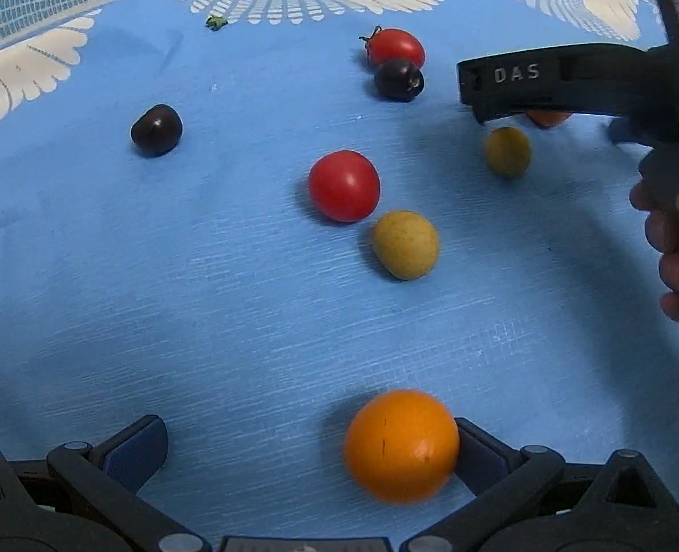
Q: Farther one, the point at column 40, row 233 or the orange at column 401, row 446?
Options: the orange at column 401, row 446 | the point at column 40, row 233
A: the point at column 40, row 233
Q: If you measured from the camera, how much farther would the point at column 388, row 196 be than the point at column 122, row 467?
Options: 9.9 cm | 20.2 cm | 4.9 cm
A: 9.9 cm
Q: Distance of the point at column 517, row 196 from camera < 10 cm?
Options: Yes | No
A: No
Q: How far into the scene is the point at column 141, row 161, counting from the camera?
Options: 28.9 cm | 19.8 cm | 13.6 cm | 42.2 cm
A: 19.8 cm
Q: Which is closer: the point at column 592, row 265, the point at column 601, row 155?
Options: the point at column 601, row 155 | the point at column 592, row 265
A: the point at column 592, row 265
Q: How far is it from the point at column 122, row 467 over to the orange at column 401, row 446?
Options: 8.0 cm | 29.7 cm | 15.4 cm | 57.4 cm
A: 8.0 cm
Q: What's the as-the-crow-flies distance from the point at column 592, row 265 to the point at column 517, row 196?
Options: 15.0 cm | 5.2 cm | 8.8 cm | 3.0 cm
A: 5.2 cm
